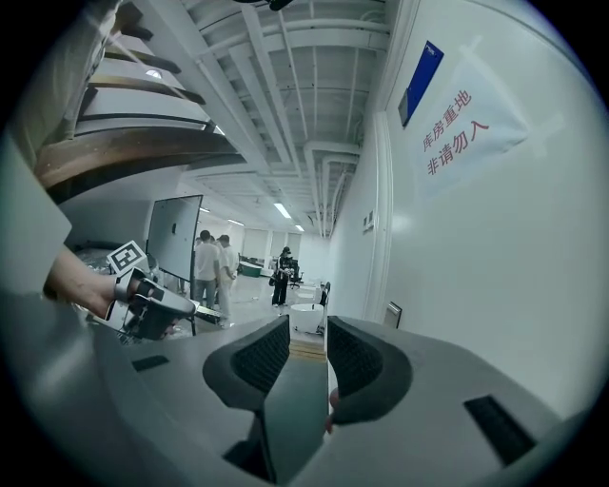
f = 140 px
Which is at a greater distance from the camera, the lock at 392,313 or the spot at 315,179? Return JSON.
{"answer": "spot at 315,179"}
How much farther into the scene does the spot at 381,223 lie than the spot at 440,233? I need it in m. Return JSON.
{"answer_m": 0.31}
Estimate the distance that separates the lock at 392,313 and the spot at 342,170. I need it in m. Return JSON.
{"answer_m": 1.52}
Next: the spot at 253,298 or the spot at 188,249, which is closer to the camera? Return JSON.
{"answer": "spot at 188,249"}
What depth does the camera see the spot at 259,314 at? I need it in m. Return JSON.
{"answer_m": 3.03}
